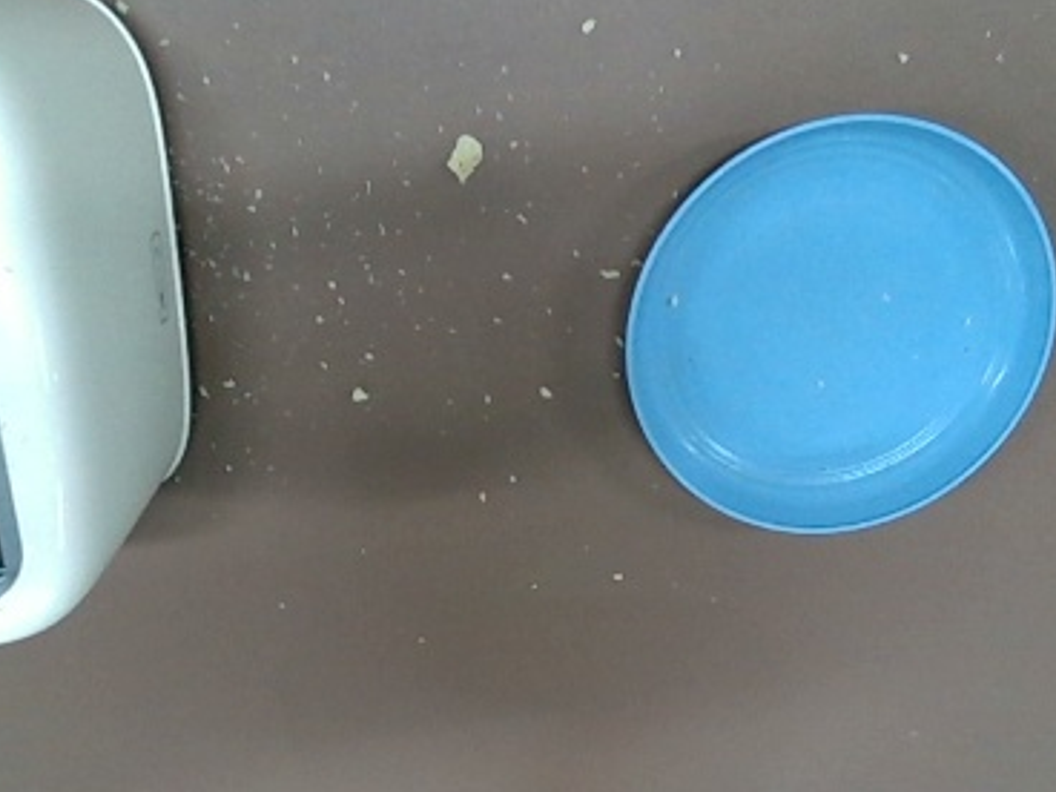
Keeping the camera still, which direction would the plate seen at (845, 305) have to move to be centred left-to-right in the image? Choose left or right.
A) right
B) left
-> B
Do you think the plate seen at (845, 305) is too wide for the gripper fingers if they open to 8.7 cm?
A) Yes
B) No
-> A
